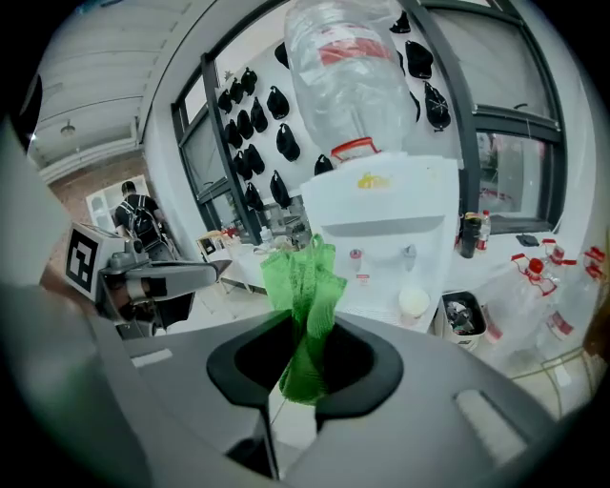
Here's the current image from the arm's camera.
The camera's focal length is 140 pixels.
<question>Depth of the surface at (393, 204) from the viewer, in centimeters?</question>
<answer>Roughly 22.2 centimeters.</answer>
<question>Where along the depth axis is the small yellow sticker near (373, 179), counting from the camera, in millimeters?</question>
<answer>The camera is 219 millimeters from the small yellow sticker near (373, 179).</answer>
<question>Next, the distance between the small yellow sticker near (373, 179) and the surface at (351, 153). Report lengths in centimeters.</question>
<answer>They're about 10.5 centimeters apart.</answer>
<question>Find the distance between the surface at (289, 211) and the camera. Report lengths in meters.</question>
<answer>Maybe 1.165 meters.</answer>
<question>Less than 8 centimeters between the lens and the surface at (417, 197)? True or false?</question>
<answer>False</answer>
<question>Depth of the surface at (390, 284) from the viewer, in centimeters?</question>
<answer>Approximately 33.2 centimeters.</answer>
